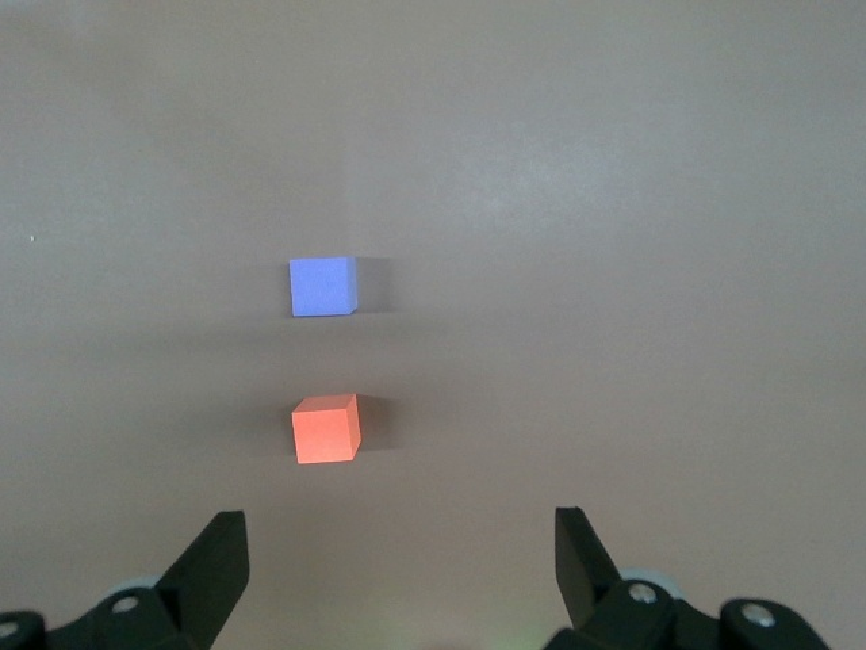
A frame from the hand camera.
[INFO] the orange block at pixel column 326, row 423 width, estimated: 7.2 cm
[INFO] depth reading for the blue block at pixel column 322, row 280: 54.7 cm
